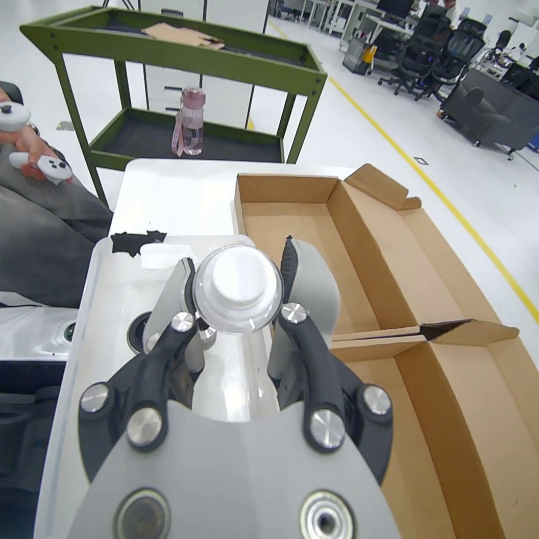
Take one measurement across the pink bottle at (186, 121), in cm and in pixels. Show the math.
Real size ≈ 9.6 cm
Endpoints: (175, 121), (203, 123)
Size in the image = √((203 - 175)² + (123 - 121)²) = 28 px
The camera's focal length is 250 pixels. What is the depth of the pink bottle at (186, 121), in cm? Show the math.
Distance = focal length × real size / size in the image = 250 × 9.6 / 28 = 85.7 cm
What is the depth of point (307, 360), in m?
0.074
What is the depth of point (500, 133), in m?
2.483
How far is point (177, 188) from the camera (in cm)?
51.3
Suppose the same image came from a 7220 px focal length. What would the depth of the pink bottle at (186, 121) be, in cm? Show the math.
Distance = focal length × real size / size in the image = 7220 × 9.6 / 28 = 2475.4 cm
